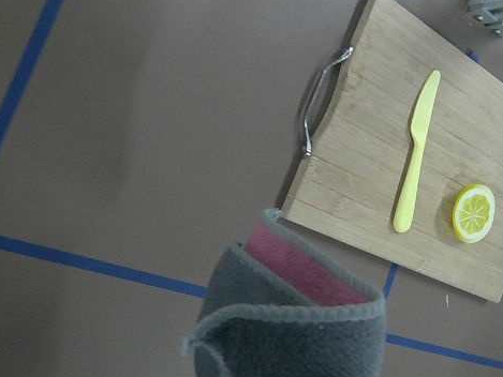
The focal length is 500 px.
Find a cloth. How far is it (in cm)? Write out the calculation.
Position in the image: (286, 343)
Edges: (197, 325), (384, 325)
Span in pixels = 384 − 197 = 187 px
True span ≈ 6.3 cm
Depth = focal length × true span ÷ span in pixels = 500 × 6.3 ÷ 187 = 16.8 cm
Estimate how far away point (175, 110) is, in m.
0.416
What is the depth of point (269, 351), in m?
0.157
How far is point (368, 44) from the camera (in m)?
0.481
